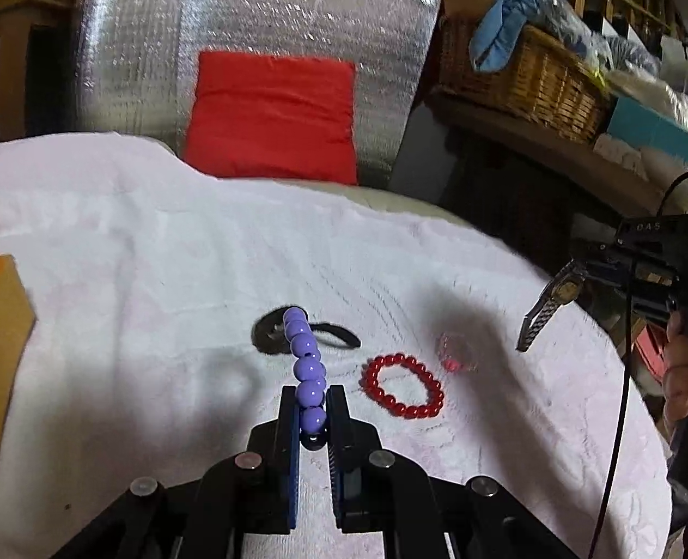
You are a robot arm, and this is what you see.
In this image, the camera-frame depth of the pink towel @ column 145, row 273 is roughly 11 inches.
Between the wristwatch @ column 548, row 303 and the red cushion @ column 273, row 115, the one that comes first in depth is the wristwatch.
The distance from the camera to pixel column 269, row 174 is 26 inches.
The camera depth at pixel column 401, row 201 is 27 inches.
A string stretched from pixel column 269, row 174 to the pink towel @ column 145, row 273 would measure 18 inches.
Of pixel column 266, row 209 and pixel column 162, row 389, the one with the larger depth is pixel column 266, row 209.
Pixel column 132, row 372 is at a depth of 7 inches.
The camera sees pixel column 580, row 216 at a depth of 28 inches.
